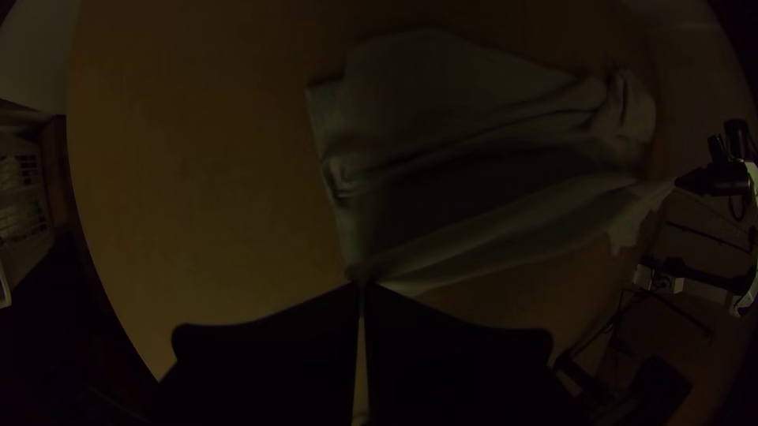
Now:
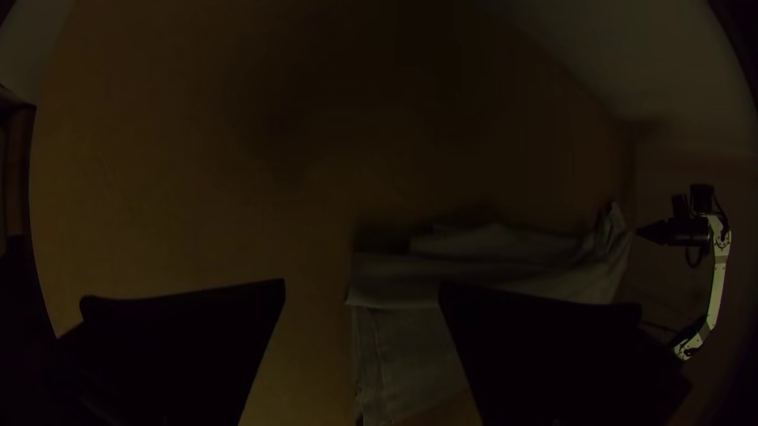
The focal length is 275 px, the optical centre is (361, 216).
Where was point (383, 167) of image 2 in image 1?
[316, 9]
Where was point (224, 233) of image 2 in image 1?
[202, 78]
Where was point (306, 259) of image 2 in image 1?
[263, 80]
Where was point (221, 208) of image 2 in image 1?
[199, 63]
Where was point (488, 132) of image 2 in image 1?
out of view
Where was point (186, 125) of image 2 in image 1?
[174, 27]
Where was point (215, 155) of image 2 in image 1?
[194, 35]
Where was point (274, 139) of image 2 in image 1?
[231, 14]
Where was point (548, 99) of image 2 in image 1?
out of view
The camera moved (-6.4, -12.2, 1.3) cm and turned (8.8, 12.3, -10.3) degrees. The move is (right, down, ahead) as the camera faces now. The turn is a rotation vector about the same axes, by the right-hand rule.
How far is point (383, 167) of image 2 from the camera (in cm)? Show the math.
Match in image 1: (316, 9)
Lens distortion: too large to triangulate
Depth: about 18.3 cm
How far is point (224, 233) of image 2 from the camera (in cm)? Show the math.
Match in image 1: (202, 78)
Lens distortion: too large to triangulate
Depth: about 14.8 cm
